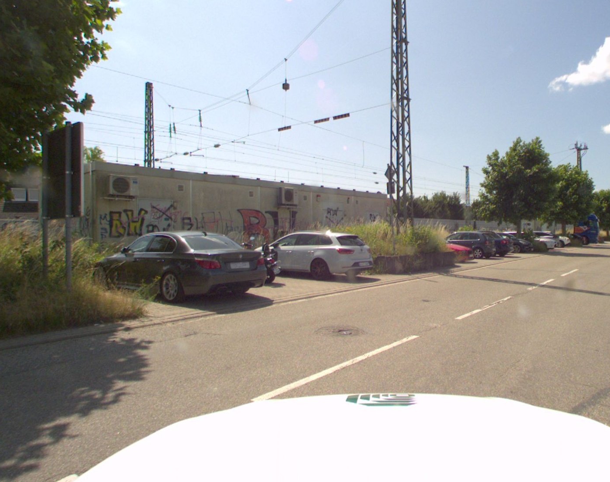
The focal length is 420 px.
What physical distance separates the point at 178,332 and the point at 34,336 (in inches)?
72.4

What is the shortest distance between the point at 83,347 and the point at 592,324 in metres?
7.74

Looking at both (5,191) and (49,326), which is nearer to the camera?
(49,326)

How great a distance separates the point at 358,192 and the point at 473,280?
35.4 feet

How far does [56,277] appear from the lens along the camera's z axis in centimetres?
789

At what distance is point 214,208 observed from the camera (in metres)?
17.0

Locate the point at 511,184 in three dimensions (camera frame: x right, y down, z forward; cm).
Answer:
(1542, -417, 2929)

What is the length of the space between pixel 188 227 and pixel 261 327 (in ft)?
33.0

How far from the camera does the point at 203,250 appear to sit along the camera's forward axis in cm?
878

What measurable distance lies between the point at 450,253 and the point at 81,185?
1369cm

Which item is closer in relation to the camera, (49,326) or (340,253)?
(49,326)

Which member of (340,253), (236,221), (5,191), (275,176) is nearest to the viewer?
(5,191)

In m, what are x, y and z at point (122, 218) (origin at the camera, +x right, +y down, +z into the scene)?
(-5.71, -0.72, 14.82)

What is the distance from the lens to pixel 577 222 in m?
42.1

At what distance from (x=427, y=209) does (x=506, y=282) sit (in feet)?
184

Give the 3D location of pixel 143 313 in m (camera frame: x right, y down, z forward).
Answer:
(-2.75, 1.26, 8.07)

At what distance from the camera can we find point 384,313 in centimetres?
791

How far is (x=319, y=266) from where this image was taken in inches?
503

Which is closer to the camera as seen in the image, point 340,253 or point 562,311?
point 562,311

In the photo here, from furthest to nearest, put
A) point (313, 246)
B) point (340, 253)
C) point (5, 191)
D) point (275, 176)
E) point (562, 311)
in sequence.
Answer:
point (275, 176)
point (313, 246)
point (340, 253)
point (5, 191)
point (562, 311)

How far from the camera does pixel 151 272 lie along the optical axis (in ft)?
28.2

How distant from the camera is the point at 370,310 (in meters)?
8.15

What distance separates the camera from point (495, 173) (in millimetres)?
29265
